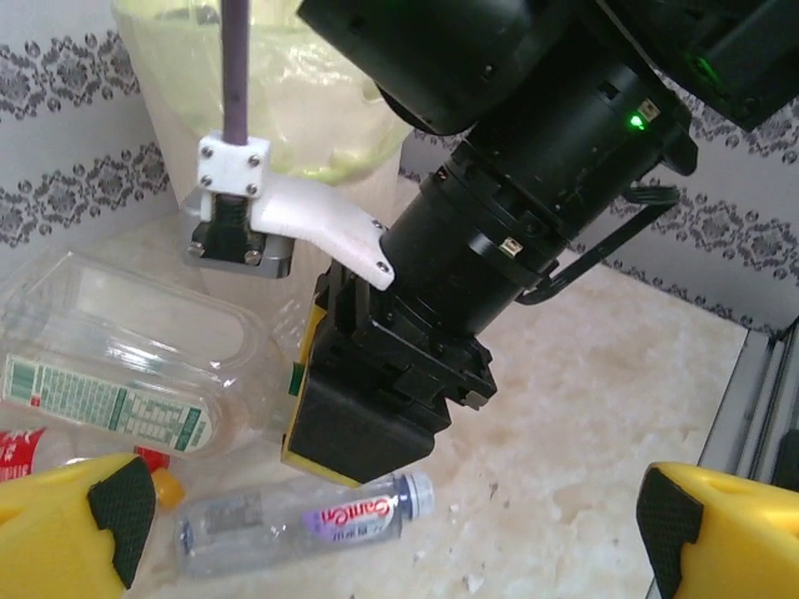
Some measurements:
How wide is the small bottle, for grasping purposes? 6.1 cm
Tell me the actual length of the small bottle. 19.3 cm
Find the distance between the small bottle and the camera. 37.2 cm
